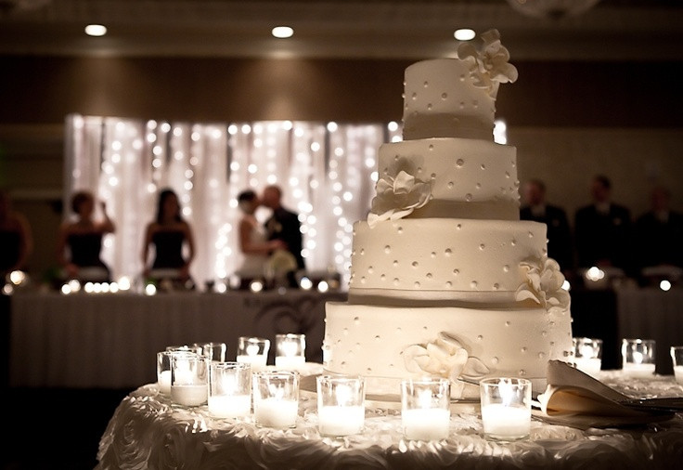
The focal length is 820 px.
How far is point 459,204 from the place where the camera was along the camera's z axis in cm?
266

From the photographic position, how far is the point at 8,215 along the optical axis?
8.05 m

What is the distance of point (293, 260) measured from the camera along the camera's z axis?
718 cm

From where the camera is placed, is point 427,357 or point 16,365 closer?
point 427,357

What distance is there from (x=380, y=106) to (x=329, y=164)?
3.02 ft

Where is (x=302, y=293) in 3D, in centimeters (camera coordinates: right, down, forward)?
(-31, 47, 661)

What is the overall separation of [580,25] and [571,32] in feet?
0.80

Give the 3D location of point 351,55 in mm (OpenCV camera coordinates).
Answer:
(116, -2131, 9773)

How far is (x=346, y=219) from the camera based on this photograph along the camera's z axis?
9703mm

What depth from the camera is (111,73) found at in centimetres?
962

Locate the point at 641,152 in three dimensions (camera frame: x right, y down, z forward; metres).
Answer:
(3.63, -0.99, 9.95)

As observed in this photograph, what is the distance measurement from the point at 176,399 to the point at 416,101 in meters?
1.27

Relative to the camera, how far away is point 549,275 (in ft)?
8.50

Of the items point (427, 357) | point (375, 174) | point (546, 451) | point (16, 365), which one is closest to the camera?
point (546, 451)

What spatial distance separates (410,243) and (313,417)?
64 cm

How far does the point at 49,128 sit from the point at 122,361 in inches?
166

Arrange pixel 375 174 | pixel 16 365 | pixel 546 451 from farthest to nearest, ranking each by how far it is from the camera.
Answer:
pixel 375 174, pixel 16 365, pixel 546 451

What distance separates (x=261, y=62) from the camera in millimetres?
9742

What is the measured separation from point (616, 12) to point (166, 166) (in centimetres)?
539

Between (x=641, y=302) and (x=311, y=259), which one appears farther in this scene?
(x=311, y=259)

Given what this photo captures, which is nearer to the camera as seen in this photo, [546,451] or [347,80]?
[546,451]

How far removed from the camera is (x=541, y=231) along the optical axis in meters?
2.69

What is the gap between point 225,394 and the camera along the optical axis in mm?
2213
